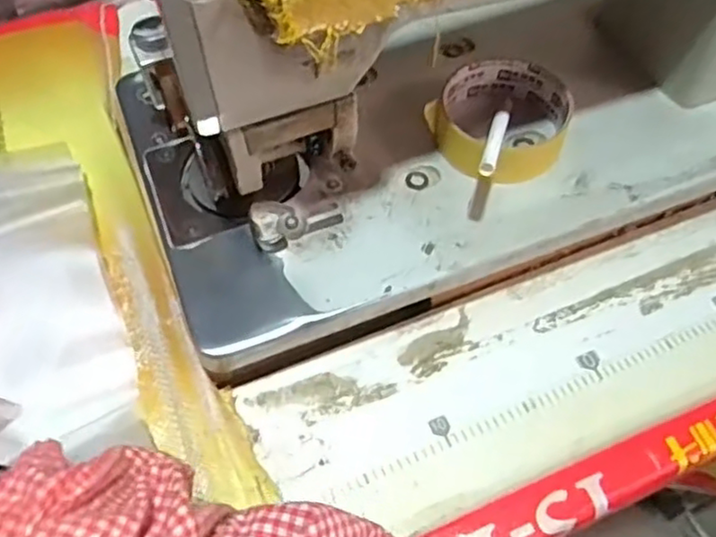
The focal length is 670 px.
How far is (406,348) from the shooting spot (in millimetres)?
410

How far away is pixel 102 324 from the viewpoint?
1.221 ft

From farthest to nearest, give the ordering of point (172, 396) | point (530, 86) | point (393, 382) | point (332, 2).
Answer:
point (530, 86)
point (393, 382)
point (172, 396)
point (332, 2)

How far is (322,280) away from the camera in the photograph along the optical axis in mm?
377

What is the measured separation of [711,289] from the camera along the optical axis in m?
0.434

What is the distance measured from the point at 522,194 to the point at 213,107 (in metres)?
0.197

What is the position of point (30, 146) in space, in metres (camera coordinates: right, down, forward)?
(-0.225, -0.084, 0.461)

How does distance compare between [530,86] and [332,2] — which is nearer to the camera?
[332,2]

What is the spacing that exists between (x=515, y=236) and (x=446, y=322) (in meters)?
0.070

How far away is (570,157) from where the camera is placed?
42.3 cm

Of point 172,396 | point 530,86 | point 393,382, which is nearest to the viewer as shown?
point 172,396

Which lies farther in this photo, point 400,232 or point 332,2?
point 400,232

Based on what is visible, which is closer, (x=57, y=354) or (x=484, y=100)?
(x=57, y=354)

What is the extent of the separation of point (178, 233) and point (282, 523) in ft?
0.750

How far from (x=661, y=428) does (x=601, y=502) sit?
58 mm

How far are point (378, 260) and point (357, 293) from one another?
2.5 cm

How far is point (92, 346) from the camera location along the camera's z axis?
1.201ft

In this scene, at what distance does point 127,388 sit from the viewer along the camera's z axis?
35.9cm

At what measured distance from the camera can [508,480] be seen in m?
0.364

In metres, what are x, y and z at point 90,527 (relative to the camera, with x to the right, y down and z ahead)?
(-0.077, 0.074, 0.193)

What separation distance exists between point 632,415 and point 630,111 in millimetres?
196

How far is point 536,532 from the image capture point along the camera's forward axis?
34.9cm

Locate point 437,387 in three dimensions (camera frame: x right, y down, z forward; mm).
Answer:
(47, 70, 397)
